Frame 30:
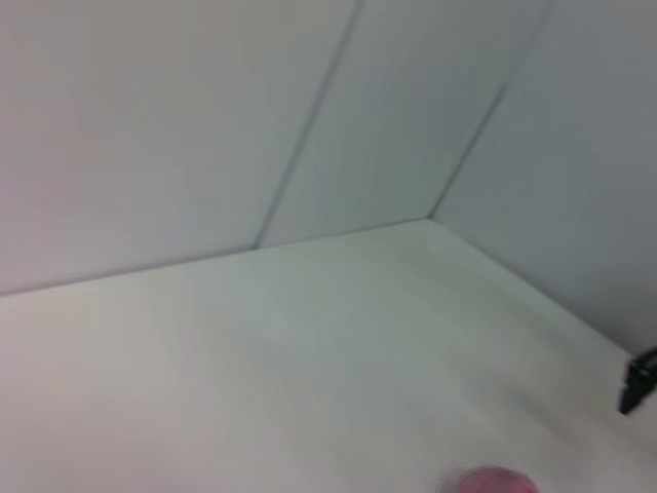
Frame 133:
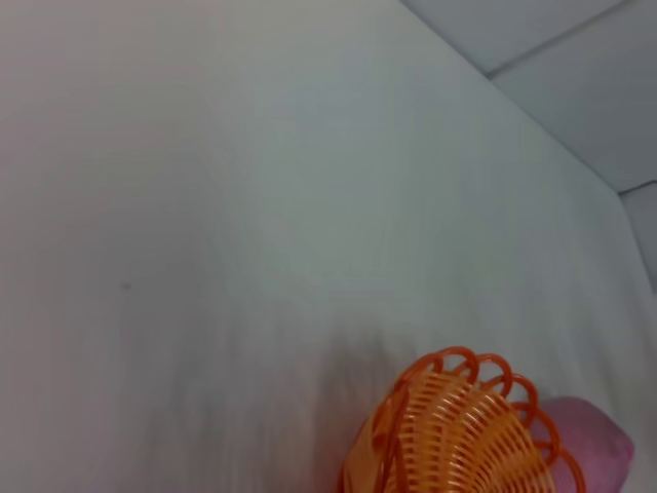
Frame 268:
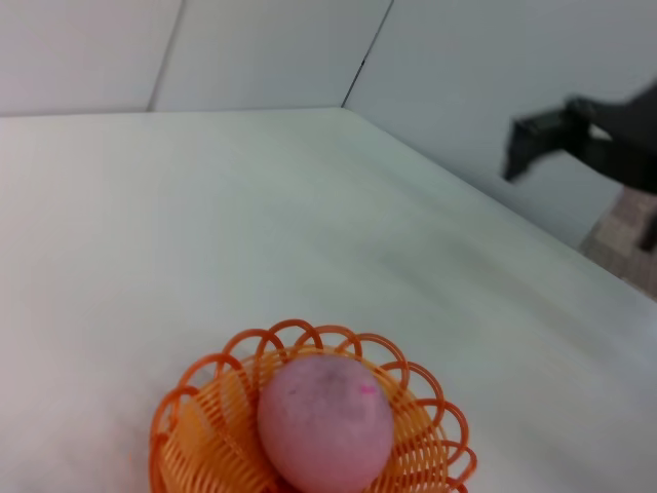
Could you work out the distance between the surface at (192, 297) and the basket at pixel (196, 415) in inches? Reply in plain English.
The actual distance between the surface at (192, 297) and the basket at pixel (196, 415) is close to 4.6 inches.

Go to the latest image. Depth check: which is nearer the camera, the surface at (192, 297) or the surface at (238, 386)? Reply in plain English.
Measured from the camera, the closer of the surface at (192, 297) and the surface at (238, 386) is the surface at (238, 386).

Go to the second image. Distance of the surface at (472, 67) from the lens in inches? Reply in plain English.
Relative to the camera, the surface at (472, 67) sits at a depth of 19.9 inches.

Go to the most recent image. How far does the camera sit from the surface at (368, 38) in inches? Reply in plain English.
The depth of the surface at (368, 38) is 30.9 inches.

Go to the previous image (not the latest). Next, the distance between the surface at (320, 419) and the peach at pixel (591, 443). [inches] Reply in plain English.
Measured point to point, the surface at (320, 419) and the peach at pixel (591, 443) are 6.7 inches apart.

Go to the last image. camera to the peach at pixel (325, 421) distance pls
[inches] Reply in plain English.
The peach at pixel (325, 421) is at a depth of 10.1 inches.

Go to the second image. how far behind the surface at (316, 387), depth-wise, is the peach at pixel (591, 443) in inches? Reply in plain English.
Compared with the surface at (316, 387), the peach at pixel (591, 443) is farther from the lens by 3.5 inches.

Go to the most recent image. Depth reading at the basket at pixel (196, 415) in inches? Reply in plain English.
In camera coordinates, the basket at pixel (196, 415) has a depth of 10.3 inches.

